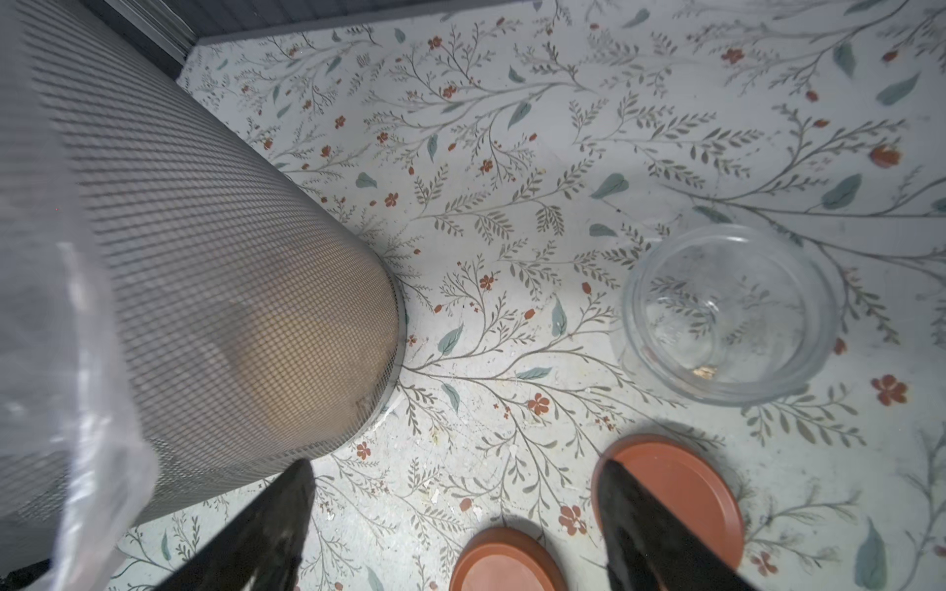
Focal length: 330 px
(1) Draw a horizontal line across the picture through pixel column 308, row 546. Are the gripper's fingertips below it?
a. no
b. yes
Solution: a
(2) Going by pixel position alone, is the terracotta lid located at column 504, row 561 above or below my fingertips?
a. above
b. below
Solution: b
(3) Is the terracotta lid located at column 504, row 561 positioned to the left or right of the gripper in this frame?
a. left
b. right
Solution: b
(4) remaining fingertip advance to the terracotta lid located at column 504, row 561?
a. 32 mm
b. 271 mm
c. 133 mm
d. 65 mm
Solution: d
